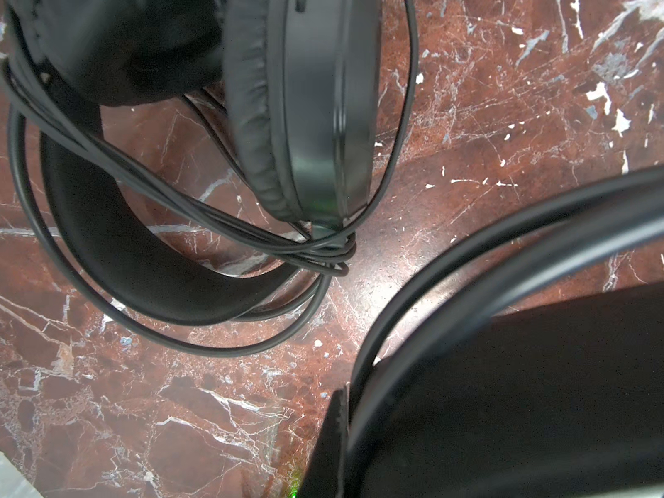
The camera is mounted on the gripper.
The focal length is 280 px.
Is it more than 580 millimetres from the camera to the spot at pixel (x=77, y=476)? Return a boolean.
False
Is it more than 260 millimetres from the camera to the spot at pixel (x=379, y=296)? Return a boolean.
False
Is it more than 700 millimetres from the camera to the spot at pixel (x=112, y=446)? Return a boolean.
False
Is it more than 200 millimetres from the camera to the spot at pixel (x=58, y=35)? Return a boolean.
False
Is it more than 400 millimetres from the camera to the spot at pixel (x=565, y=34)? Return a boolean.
False
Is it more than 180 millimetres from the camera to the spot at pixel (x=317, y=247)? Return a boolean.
False
